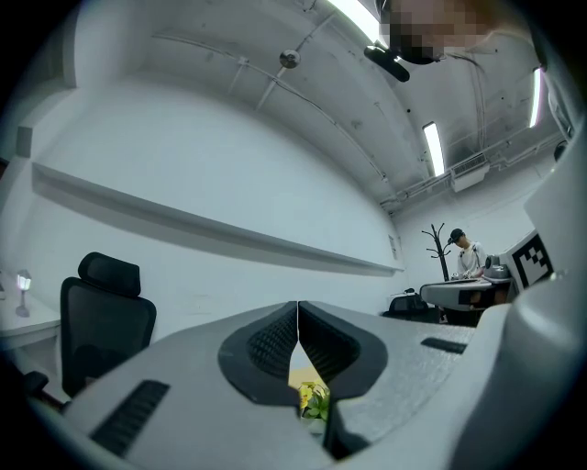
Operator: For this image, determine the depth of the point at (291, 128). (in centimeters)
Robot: 166.4cm.
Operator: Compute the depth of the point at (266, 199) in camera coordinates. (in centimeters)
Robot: 101.2cm.
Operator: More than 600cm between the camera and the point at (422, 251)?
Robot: No.
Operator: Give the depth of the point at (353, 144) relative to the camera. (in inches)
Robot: 69.4in.
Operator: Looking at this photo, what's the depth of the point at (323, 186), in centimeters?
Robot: 160.9cm.
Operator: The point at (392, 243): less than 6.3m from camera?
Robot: Yes.
